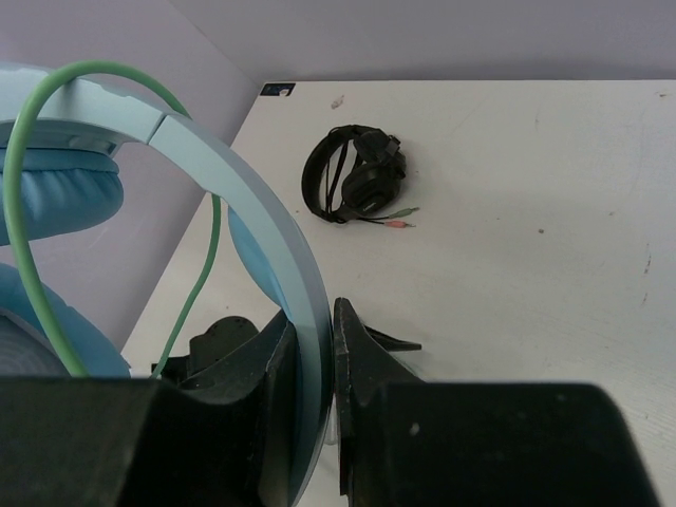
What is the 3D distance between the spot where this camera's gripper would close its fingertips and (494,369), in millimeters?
384

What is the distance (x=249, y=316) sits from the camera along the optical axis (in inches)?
28.17

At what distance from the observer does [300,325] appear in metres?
0.11

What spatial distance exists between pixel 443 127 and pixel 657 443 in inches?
18.60

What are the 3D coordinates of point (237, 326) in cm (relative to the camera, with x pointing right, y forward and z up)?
(-9.7, 39.6, -6.4)

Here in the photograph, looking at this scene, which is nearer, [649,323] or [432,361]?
[649,323]

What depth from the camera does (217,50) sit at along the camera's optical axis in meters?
0.90

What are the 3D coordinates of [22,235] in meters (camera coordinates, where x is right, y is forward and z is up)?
(-0.089, 0.115, 0.007)

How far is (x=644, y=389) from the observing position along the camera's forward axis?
388 millimetres

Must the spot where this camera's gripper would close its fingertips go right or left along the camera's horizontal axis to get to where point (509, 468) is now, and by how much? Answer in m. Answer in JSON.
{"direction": "right", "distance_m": 0.019}

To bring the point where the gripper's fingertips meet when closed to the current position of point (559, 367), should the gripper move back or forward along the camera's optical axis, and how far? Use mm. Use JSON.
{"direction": "forward", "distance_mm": 284}

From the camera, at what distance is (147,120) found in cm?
10.3

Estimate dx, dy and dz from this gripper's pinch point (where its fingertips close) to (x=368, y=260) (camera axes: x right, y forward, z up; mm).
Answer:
(51, 472, 16)

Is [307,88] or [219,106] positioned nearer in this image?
[307,88]

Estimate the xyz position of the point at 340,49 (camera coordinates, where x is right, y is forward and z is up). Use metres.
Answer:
(0.004, 0.732, 0.375)

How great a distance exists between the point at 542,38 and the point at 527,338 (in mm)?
377

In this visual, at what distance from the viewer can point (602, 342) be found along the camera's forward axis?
42.0 cm

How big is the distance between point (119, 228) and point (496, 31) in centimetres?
77.1

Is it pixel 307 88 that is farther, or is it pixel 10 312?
pixel 307 88

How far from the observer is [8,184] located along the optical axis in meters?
0.11

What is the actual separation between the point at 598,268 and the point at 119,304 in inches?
34.87

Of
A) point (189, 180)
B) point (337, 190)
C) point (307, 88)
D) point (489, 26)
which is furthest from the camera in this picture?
point (189, 180)

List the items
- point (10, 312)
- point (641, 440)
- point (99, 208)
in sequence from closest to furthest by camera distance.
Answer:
point (99, 208)
point (10, 312)
point (641, 440)

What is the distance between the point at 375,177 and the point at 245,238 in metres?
0.49

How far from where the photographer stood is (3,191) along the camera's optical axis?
4.28 inches

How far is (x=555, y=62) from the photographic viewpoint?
1.791ft

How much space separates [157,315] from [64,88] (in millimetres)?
842
